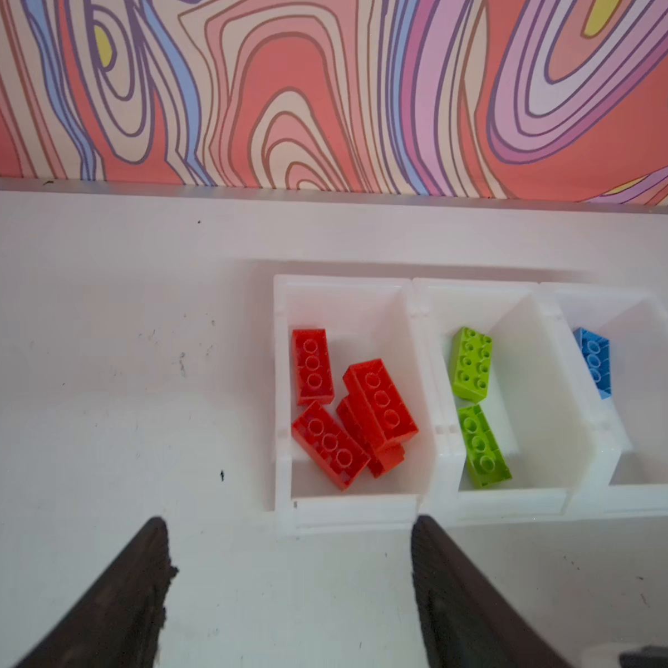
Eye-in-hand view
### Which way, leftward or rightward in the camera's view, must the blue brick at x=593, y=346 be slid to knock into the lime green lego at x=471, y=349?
Leftward

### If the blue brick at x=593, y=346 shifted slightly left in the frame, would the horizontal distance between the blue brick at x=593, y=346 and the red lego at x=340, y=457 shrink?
Yes

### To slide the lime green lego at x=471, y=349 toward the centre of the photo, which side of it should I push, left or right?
Right

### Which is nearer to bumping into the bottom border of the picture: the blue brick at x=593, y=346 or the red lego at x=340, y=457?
The red lego

